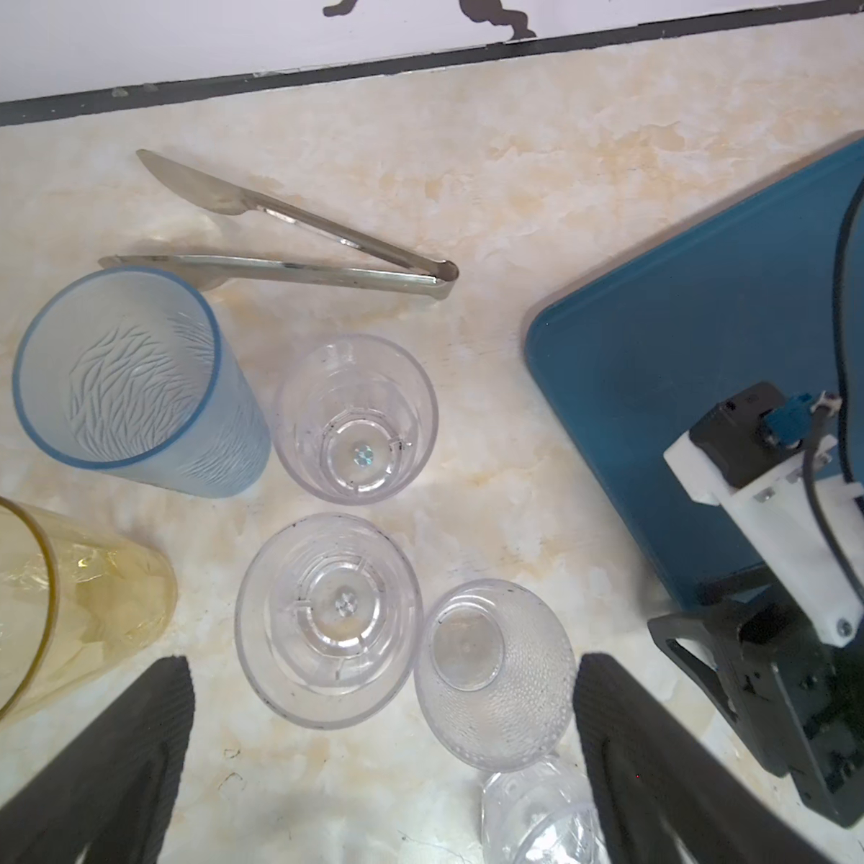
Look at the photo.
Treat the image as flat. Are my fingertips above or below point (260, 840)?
above
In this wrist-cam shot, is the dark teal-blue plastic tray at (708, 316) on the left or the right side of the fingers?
right
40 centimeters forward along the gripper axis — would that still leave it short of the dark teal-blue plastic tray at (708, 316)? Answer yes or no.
no
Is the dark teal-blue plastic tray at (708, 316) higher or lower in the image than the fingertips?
higher
